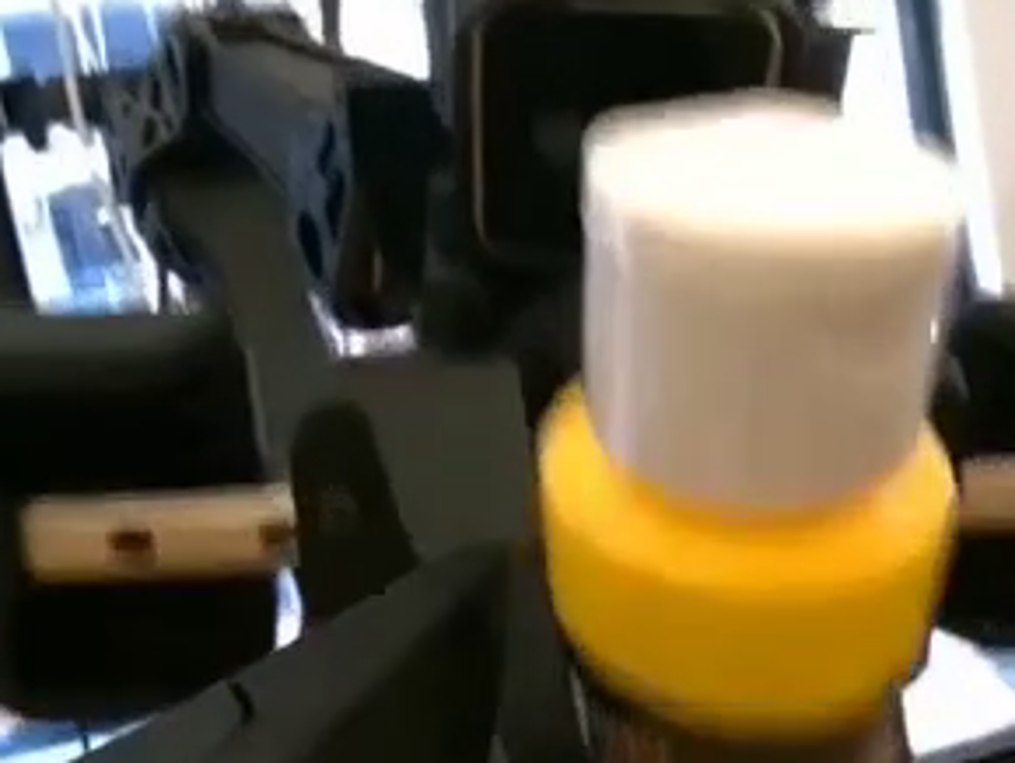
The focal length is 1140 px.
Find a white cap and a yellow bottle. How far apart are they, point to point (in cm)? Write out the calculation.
White cap: at (771, 208), depth ~ 7.1 cm
Yellow bottle: at (747, 474), depth ~ 7.6 cm
Offset across the image ~ 1.7 cm
Depth offset = 7.6 - 7.1 = 0.5 cm
Straight-line distance = sqrt(offset across the image**2 + depth offset**2) = sqrt(1.7**2 + 0.5**2) = 1.8 cm
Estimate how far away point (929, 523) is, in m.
0.081
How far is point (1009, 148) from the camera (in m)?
3.141
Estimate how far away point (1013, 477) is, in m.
0.178
